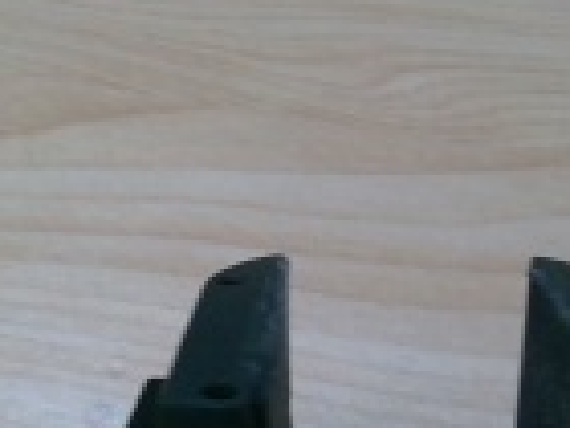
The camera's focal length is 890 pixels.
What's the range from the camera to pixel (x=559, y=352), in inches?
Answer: about 3.4 in
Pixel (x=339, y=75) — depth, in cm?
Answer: about 22.7 cm
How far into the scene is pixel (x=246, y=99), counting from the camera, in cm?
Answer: about 22.2 cm
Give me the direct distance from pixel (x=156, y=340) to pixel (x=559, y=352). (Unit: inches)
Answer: about 3.9 in
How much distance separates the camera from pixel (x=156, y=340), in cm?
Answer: about 17.0 cm
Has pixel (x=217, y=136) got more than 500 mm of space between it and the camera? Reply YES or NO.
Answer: NO
